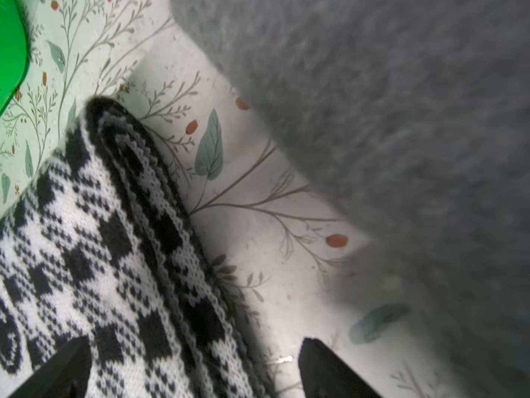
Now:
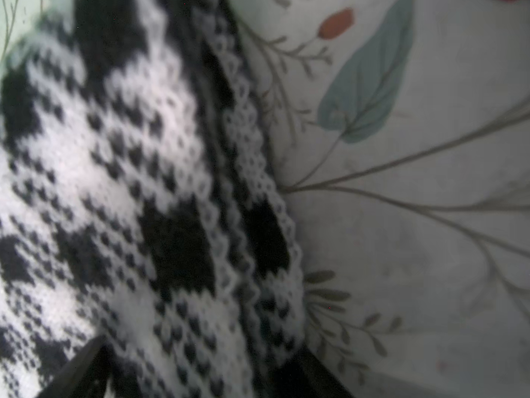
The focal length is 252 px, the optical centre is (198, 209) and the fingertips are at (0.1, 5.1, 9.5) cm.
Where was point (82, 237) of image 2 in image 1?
[76, 249]
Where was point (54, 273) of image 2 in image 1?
[62, 279]
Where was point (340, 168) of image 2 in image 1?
[211, 194]
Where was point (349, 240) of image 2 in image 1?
[226, 232]
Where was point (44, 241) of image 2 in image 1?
[57, 259]
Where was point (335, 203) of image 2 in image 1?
[214, 213]
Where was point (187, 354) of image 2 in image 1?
[132, 292]
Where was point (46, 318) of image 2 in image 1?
[58, 316]
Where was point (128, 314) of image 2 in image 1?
[103, 289]
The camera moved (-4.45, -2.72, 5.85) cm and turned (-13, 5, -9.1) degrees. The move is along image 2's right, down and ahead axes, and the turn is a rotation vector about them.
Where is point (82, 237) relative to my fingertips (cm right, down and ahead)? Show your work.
In image 1: (76, 249)
Lens distortion: small
With the camera's turn undone = (76, 249) rotated by (13, -5, 9.1) degrees = (47, 170)
Shift in y = 170 - 237 = -67 px
Pixels from centre = 170 - 209 = -39 px
Depth = (focal length * move down - pixels from centre * move ahead) / shift = (252 * (-2.72) - (-39) * 5.85) / (-67) = (-685.44 - (-228.15)) / (-67) = -457.29 / (-67) = 6.8 cm
Right of the camera = (x - centre x) * depth / focal length = (82 - 198) * 6.8 / 252 = -3.1 cm
Down from the camera = (y - centre y) * depth / focal length = (237 - 209) * 6.8 / 252 = 0.8 cm
From the fingertips = (right, down, depth) - fingertips = (-3.1, 0.8, 6.8) - (0.1, 5.1, 9.5) = (-3.2, -4.3, -2.7) cm
Would closing now pinch that exact spot? no
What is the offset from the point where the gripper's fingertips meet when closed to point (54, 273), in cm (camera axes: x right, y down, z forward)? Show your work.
In image 1: (62, 279)
Lens distortion: small
With the camera's turn undone = (62, 279) rotated by (13, -5, 9.1) degrees = (31, 198)
Shift in y = 198 - 273 = -75 px
Pixels from centre = 198 - 209 = -11 px
Depth = (focal length * move down - pixels from centre * move ahead) / shift = (252 * (-2.72) - (-11) * 5.85) / (-75) = (-685.44 - (-64.35)) / (-75) = -621.09 / (-75) = 8.3 cm
Right of the camera = (x - centre x) * depth / focal length = (54 - 198) * 8.3 / 252 = -4.7 cm
Down from the camera = (y - centre y) * depth / focal length = (273 - 209) * 8.3 / 252 = 2.1 cm
From the fingertips = (right, down, depth) - fingertips = (-4.7, 2.1, 8.3) - (0.1, 5.1, 9.5) = (-4.8, -3.0, -1.2) cm
Would closing now pinch that exact spot? no
